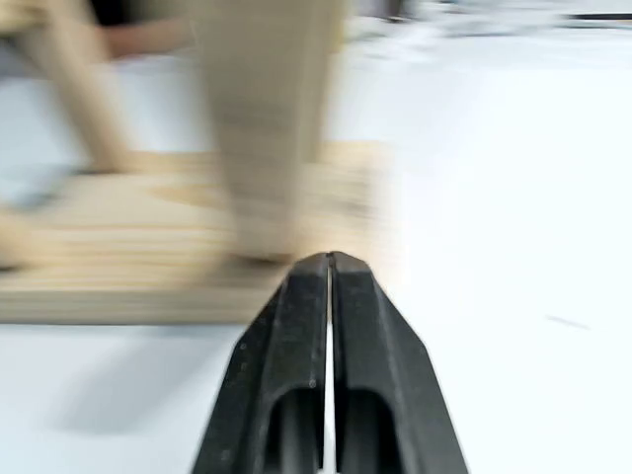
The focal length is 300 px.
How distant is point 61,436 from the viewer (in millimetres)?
112

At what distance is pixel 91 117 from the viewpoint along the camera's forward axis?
0.212 m

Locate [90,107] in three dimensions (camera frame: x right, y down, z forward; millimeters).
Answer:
(-161, -101, 209)

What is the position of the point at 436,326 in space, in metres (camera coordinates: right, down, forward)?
(0.050, 0.032, 0.128)

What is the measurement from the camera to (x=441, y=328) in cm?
12.7

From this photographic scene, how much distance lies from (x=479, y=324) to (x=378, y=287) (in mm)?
80

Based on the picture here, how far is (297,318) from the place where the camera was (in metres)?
0.063

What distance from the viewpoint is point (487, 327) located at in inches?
4.95

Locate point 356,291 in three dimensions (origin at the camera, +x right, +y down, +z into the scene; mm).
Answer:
(9, 9, 70)

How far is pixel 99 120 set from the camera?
216 mm

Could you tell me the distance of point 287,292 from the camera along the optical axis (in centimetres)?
6.9

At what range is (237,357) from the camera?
6.1 centimetres

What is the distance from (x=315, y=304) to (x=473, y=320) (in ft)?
0.305

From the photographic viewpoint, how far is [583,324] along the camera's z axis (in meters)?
0.122
